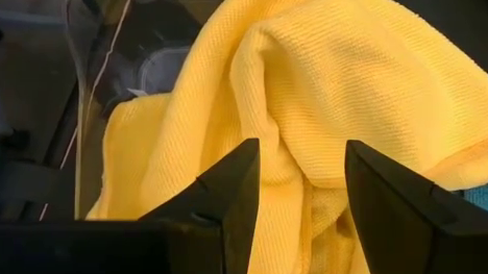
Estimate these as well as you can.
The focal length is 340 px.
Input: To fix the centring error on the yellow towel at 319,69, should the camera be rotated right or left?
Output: right
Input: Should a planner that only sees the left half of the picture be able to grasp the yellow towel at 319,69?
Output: no
